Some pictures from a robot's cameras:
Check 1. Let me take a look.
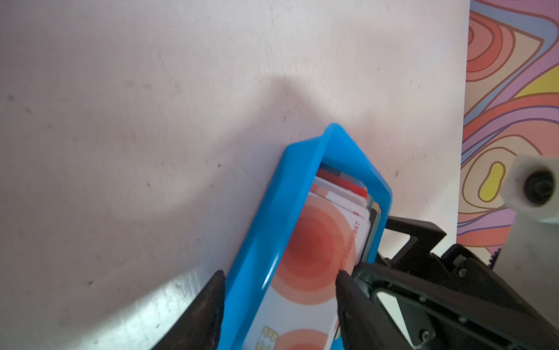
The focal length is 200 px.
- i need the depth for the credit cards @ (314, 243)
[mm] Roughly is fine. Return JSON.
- {"answer_mm": 101}
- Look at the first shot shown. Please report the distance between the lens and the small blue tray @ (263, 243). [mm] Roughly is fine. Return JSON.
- {"answer_mm": 99}
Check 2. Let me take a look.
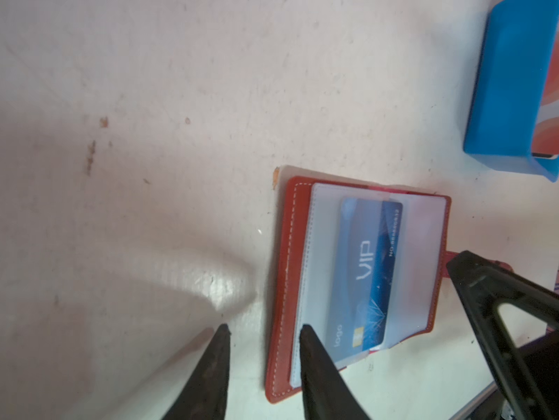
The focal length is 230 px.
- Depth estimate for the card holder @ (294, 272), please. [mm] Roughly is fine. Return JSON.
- {"answer_mm": 109}
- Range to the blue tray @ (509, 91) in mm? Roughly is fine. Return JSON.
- {"answer_mm": 182}
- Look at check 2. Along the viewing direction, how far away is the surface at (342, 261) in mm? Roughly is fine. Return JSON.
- {"answer_mm": 124}
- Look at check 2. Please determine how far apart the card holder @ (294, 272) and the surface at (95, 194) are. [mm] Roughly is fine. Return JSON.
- {"answer_mm": 82}
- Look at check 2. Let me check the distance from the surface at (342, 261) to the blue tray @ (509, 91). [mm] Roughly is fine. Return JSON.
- {"answer_mm": 182}
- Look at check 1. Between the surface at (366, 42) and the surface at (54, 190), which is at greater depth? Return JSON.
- {"answer": "surface at (366, 42)"}
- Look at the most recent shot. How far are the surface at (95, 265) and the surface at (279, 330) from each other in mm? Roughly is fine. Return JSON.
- {"answer_mm": 79}
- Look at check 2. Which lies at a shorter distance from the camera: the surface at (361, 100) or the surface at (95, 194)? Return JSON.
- {"answer": "surface at (95, 194)"}
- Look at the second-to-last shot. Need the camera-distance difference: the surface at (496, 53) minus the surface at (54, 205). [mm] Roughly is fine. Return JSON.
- {"answer_mm": 341}
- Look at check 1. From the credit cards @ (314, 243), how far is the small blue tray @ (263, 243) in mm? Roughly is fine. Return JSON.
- {"answer_mm": 26}
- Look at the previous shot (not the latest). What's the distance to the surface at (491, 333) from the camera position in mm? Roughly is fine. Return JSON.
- {"answer_mm": 86}
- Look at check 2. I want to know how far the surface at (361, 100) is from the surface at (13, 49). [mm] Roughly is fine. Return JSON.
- {"answer_mm": 135}
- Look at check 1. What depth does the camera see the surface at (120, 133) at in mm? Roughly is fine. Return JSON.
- {"answer_mm": 82}
